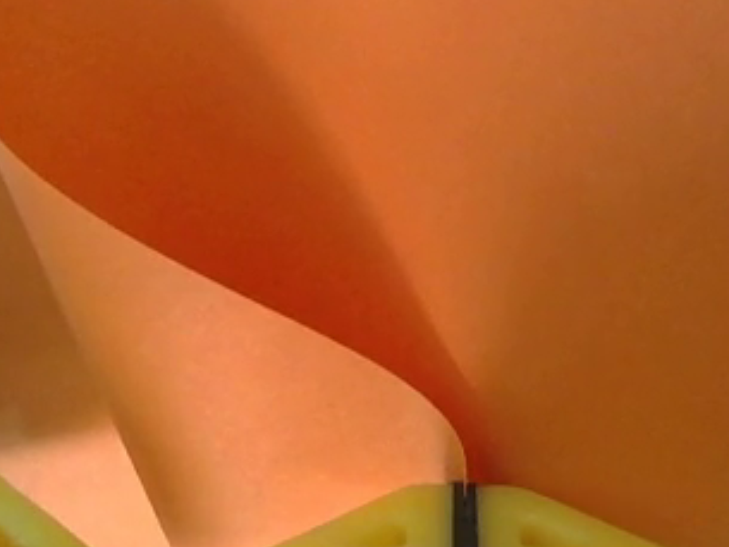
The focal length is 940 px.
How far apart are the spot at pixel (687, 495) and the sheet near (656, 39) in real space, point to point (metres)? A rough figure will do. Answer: 0.04m
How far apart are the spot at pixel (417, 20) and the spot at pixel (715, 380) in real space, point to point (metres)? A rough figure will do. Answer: 0.04m
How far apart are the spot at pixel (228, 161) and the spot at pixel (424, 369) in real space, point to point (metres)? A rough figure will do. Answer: 0.03m
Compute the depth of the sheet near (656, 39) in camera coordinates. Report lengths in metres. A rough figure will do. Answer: 0.06m
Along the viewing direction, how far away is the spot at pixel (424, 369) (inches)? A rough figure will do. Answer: 4in
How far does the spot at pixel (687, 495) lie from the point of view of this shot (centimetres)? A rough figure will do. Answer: 8cm
